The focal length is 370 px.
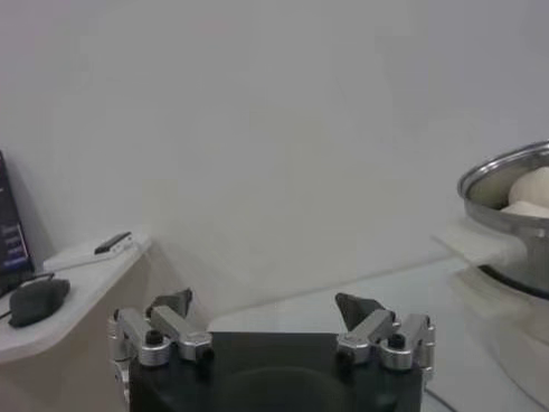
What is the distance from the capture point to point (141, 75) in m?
0.664

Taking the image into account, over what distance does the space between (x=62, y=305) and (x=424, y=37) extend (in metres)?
0.704

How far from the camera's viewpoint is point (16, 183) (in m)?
0.720

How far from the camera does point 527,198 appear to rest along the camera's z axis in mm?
438

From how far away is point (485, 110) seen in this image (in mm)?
655

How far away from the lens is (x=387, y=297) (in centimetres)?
64.5

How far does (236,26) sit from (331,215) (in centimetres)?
38.0

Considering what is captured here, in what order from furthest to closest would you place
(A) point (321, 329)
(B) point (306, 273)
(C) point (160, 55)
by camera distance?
(B) point (306, 273)
(C) point (160, 55)
(A) point (321, 329)

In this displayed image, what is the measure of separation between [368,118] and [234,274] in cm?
39.2

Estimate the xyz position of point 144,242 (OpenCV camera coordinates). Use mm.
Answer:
(-253, 71, 701)

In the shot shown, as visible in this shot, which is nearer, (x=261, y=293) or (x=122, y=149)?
(x=122, y=149)

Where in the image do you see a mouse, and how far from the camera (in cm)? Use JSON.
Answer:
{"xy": [40, 300], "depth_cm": 46.6}

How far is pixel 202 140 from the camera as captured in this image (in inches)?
26.99

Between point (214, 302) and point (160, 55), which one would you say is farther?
point (214, 302)

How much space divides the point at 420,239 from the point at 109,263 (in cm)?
57.1

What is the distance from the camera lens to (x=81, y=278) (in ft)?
1.928

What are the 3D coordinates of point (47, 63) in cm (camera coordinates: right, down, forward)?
(-43.1, -27.0, 66.6)

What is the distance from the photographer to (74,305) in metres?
0.485
